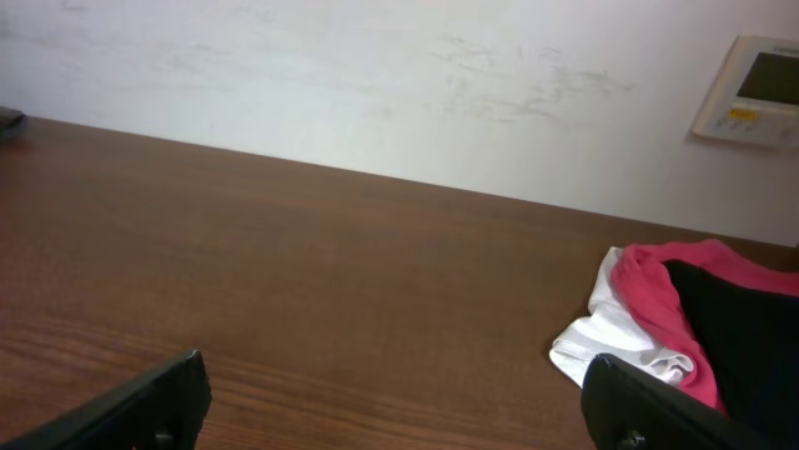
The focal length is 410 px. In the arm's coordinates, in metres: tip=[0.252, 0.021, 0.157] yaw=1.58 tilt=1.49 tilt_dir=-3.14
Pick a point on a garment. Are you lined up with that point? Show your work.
Garment: at (603, 333)
Going straight down, the gripper lands: below the image
Error right in the image: about 0.208 m
Error up in the image: about 0.205 m
Image right, in the arm's axes = (cos(yaw), sin(yaw)) = (cos(1.58), sin(1.58)) = (-0.009, 1.000)
Image up, in the arm's axes = (-sin(yaw), cos(yaw)) = (-1.000, -0.009)
Move = error right * image right + error up * image up = 0.208 * (-0.009, 1.000) + 0.205 * (-1.000, -0.009) = (-0.207, 0.206) m
Goal = tip + move = (0.252, 0.021) + (-0.207, 0.206) = (0.045, 0.227) m
Length of the move = sqrt((-0.207)^2 + 0.206^2) = 0.292 m
Lined up (within 0.02 m)? 0.292 >= 0.02, so no
